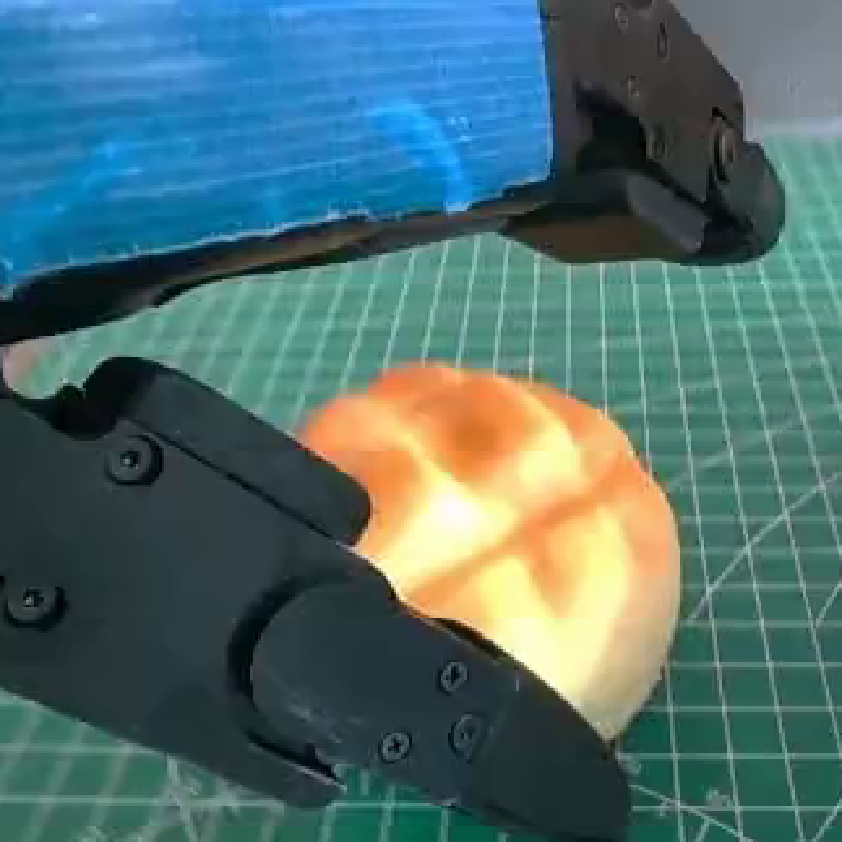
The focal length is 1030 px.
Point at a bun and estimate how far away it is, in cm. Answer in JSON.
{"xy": [504, 540], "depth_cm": 16.0}
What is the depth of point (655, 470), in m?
0.237
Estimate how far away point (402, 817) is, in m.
0.168
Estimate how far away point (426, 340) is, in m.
0.282
